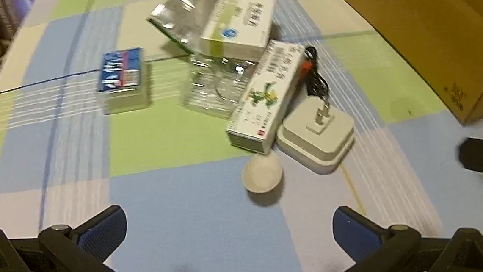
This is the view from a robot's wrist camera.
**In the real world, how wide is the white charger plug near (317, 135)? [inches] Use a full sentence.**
The estimated width of the white charger plug near (317, 135) is 2.6 in.

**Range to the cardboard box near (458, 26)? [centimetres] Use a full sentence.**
From the lens, the cardboard box near (458, 26) is about 27.9 cm away.

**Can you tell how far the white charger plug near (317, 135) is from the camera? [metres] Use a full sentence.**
In this image, the depth of the white charger plug near (317, 135) is roughly 0.279 m.

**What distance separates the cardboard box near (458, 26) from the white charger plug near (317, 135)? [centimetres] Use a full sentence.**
The direct distance between the cardboard box near (458, 26) and the white charger plug near (317, 135) works out to 22.1 cm.

